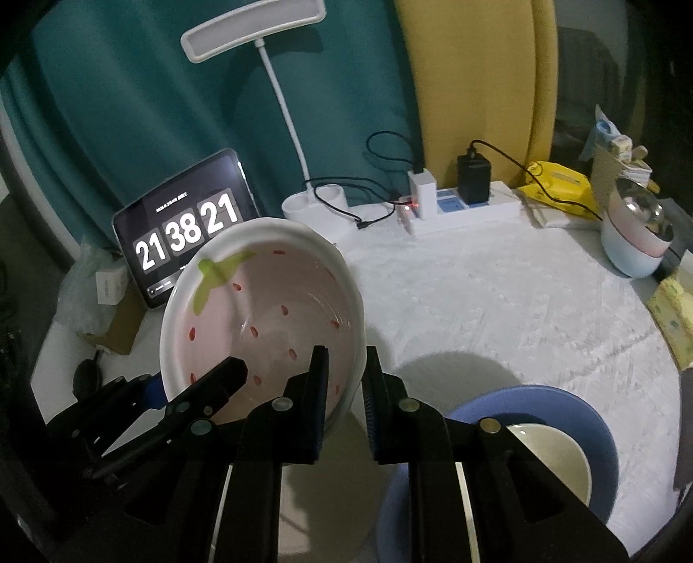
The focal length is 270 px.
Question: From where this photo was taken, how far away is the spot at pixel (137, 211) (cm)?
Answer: Maybe 32.1 centimetres.

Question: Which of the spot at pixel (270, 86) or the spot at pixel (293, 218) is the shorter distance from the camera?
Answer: That would be the spot at pixel (270, 86).

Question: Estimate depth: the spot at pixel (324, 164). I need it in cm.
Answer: Close to 36.0 centimetres.

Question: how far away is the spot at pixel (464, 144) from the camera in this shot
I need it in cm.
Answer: I'd say 32.1 centimetres.

